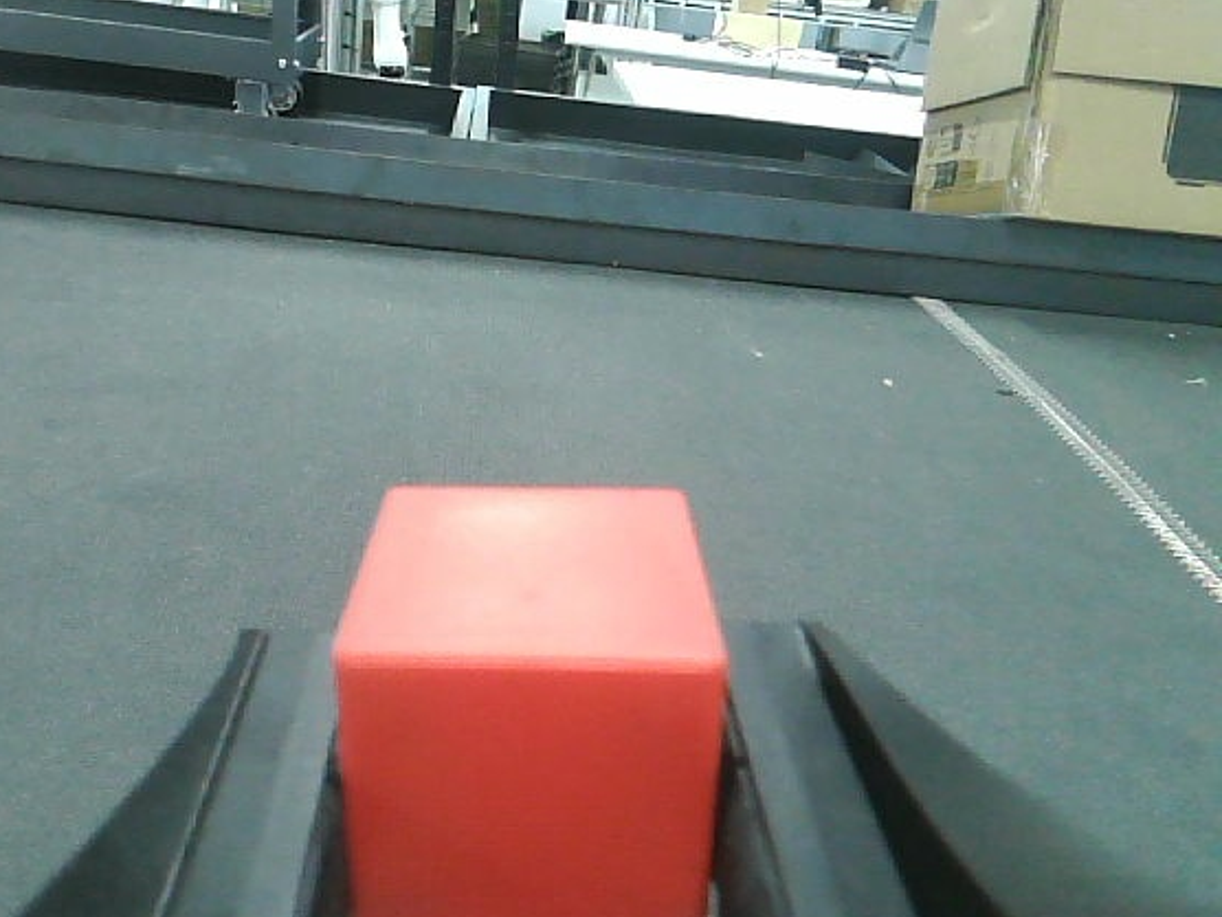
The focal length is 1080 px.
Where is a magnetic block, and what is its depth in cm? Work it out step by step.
Location: (530, 660)
Edge pixels: (339, 722), (721, 722)
Apparent size = 721 − 339 = 382 px
Real size ≈ 3.1 cm
Depth = focal length × real size / apparent size = 1080 × 3.1 / 382 = 8.8 cm
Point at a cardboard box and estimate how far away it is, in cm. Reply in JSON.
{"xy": [1073, 89], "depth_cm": 92.7}
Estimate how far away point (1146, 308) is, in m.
0.98
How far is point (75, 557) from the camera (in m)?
0.51
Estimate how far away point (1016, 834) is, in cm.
7.4
